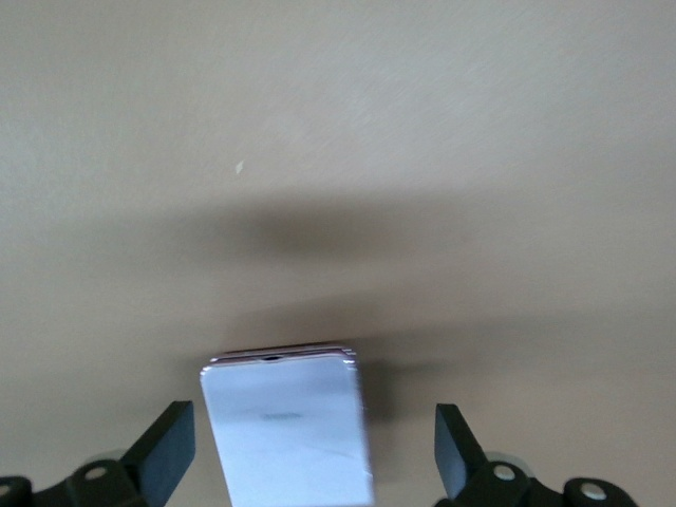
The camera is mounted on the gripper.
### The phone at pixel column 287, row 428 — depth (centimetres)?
19.6 cm

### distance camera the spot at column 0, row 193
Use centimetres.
18.8 cm

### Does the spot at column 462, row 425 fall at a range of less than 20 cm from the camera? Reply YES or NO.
YES

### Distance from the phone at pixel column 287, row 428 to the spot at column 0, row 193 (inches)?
6.8 in

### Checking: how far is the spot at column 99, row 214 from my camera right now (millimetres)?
189 mm

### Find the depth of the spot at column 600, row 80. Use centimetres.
17.2 cm

